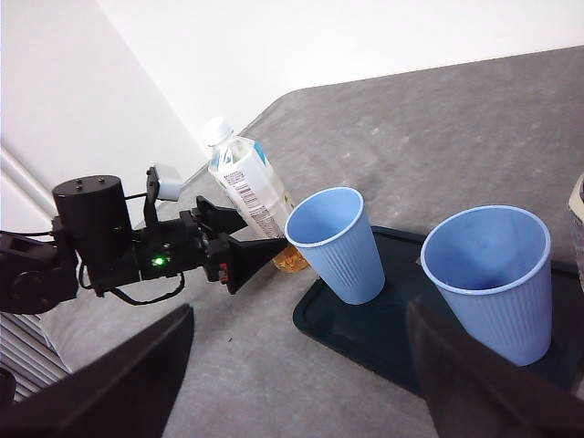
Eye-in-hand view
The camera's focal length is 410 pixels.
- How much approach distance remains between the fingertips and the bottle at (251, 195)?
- approx. 0.301 metres
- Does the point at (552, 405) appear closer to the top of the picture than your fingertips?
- no
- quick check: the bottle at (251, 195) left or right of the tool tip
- left
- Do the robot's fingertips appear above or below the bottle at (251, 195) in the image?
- below
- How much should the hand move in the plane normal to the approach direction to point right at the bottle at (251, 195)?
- left 0.050 metres and down 0.061 metres
